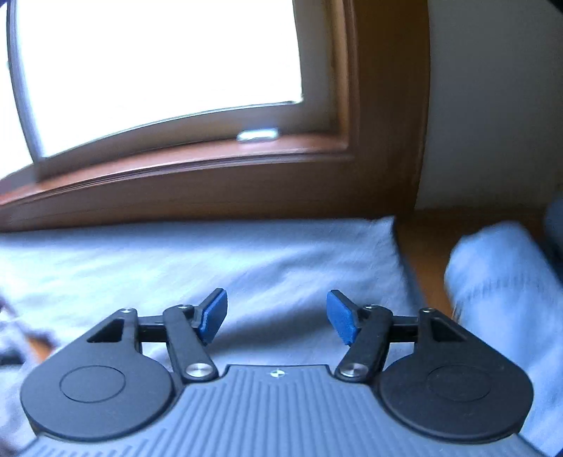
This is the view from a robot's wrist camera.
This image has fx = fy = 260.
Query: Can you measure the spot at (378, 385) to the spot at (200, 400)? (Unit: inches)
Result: 1.6 inches
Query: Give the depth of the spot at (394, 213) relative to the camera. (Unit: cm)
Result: 31.0 centimetres
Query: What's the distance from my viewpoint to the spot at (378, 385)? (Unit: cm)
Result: 5.2 centimetres
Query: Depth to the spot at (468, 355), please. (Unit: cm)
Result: 5.5 centimetres
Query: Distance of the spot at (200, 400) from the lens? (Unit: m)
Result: 0.047 metres
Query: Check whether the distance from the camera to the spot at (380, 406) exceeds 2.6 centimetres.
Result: yes
